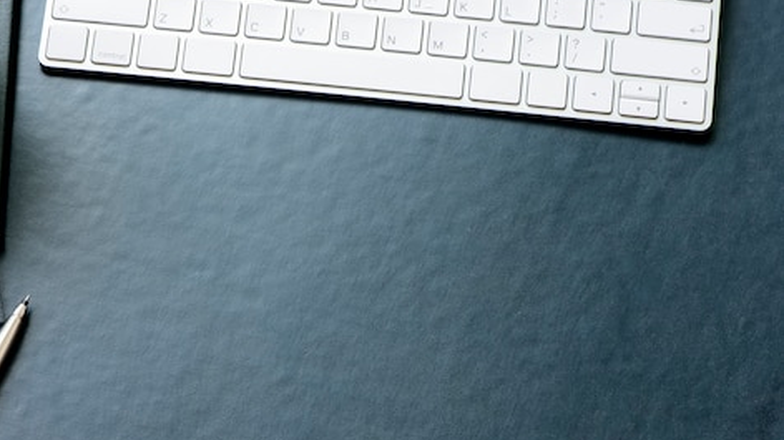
| depth reading for the point at (x=562, y=115) | 0.814 metres |
| point-to-point distance the point at (x=477, y=47)–the keyboard key at (x=354, y=70) | 0.052 metres |
| measured depth of the keyboard key at (x=354, y=70) | 0.816 metres |
